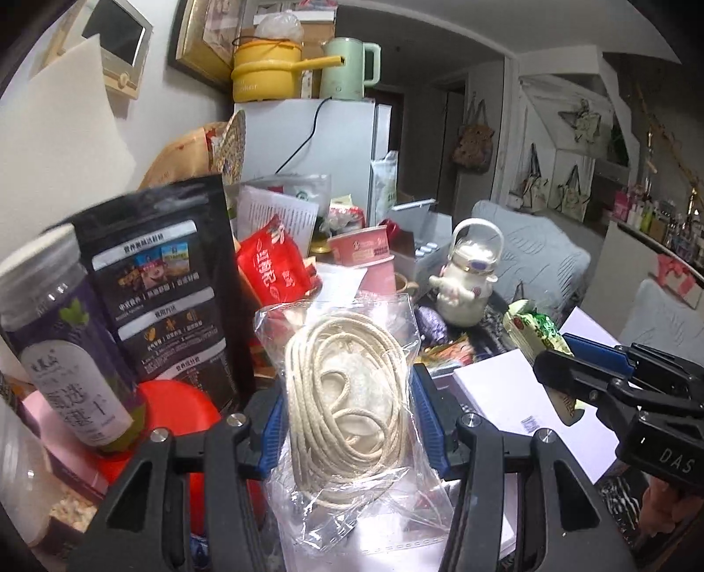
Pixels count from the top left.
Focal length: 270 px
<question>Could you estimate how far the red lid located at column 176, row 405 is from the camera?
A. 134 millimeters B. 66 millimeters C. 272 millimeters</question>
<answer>A</answer>
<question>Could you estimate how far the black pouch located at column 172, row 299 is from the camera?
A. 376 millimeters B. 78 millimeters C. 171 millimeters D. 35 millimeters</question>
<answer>C</answer>
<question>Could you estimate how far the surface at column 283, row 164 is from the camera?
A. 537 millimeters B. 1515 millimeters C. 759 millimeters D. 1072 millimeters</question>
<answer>C</answer>
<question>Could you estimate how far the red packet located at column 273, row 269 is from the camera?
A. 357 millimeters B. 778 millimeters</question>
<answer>A</answer>
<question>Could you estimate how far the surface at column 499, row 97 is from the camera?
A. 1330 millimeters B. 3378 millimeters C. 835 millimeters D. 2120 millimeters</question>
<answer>A</answer>
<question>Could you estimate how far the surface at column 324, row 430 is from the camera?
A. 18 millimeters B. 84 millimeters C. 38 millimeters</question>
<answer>B</answer>
